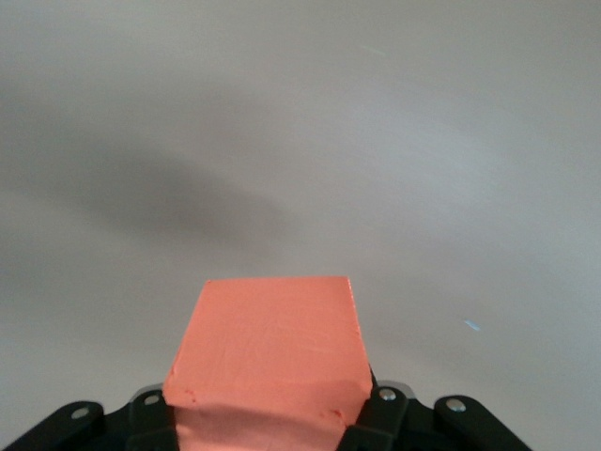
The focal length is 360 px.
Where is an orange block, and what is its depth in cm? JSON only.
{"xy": [269, 373], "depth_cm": 11.4}
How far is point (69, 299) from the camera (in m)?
0.36
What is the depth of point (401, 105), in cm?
31.7
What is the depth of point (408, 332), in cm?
38.2
